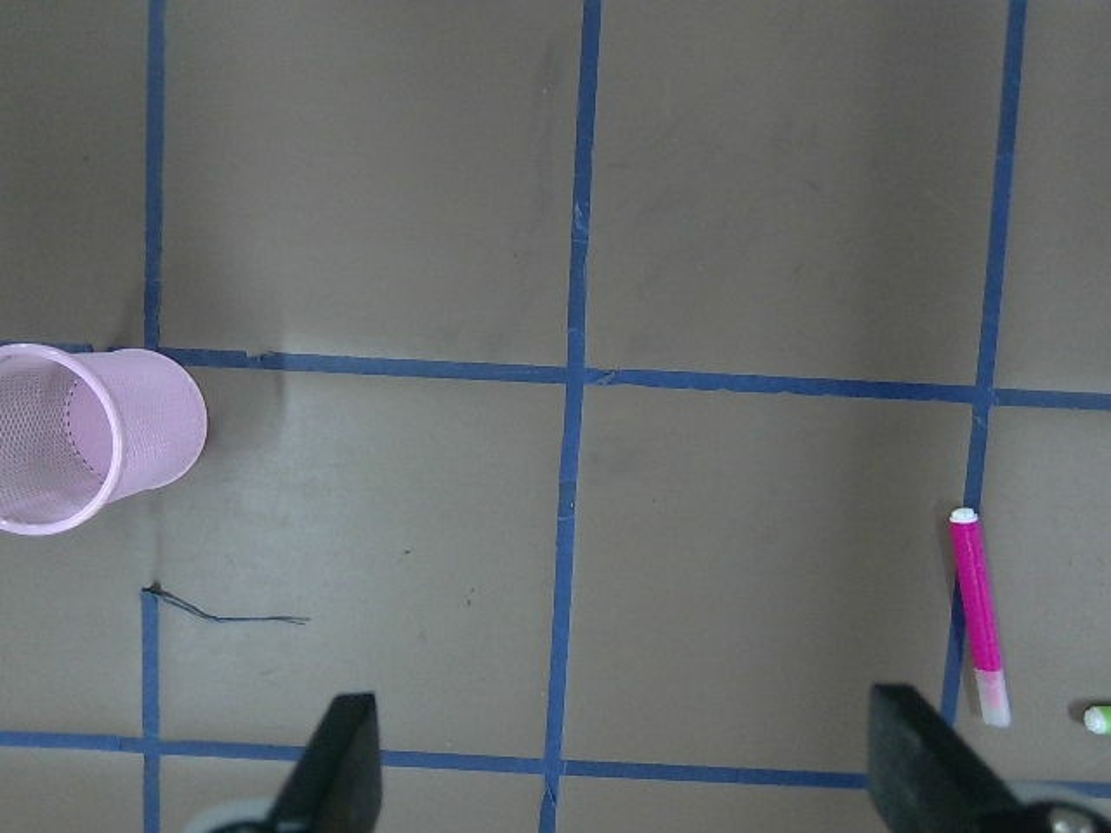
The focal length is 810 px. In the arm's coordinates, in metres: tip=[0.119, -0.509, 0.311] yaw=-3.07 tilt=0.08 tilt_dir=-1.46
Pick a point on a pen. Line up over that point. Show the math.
Pen: at (974, 580)
Spot straight below the gripper: (583, 495)
Gap right in the picture: about 0.227 m
Gap up in the picture: about -0.053 m
Picture right, in the arm's axes = (cos(yaw), sin(yaw)) = (cos(-3.07), sin(-3.07)) = (-0.997, -0.072)
Picture up, in the arm's axes = (-sin(yaw), cos(yaw)) = (0.072, -0.997)
Move = gap right * picture right + gap up * picture up = 0.227 * (-0.997, -0.072) + (-0.053) * (0.072, -0.997) = (-0.230, 0.036) m
New position = tip + move = (0.119, -0.509) + (-0.230, 0.036) = (-0.111, -0.473) m
Distance to move = sqrt((-0.230)^2 + 0.036^2) = 0.233 m
Lined up already (within 0.02 m)? 0.233 >= 0.02, so no
